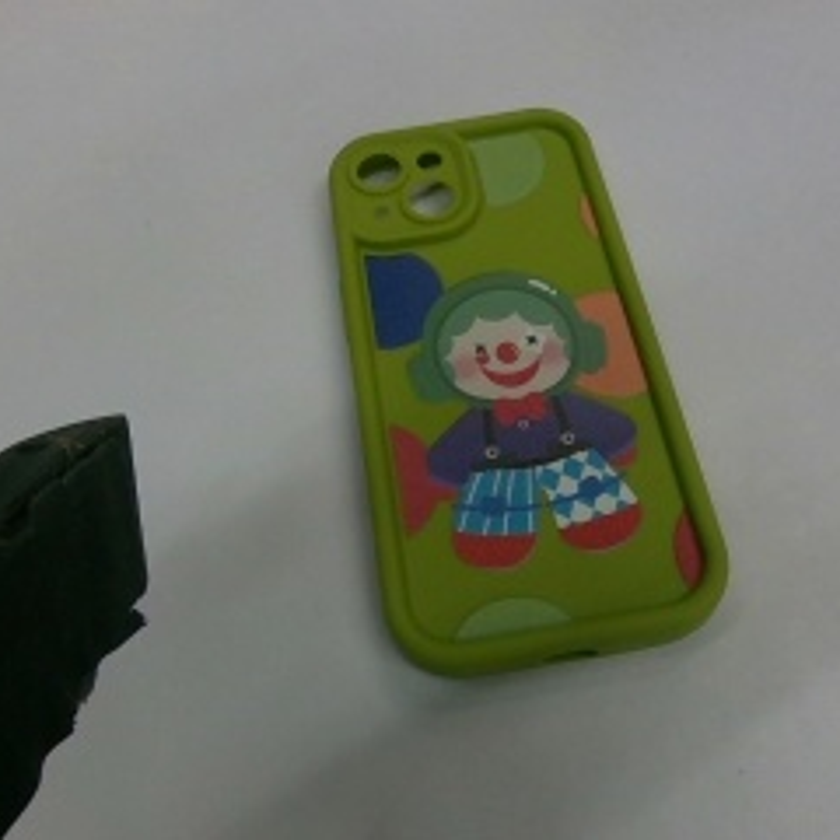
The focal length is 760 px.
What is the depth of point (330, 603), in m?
0.176
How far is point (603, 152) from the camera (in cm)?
22.7
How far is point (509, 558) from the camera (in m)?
0.167
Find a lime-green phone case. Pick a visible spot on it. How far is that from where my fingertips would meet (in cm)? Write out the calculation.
Where the fingertips would meet: pixel (509, 471), depth ≈ 11.4 cm
Lime-green phone case: pixel (544, 523), depth ≈ 17.0 cm
Forward = object depth - fingertip depth = 17.0 - 11.4 = 5.6 cm
Right of the fingertips ≈ 1.3 cm
Down from the fingertips ≈ 1.5 cm
Distance = √(forward² + right² + down²) = √(5.6² + 1.3² + 1.5²) = 5.9 cm
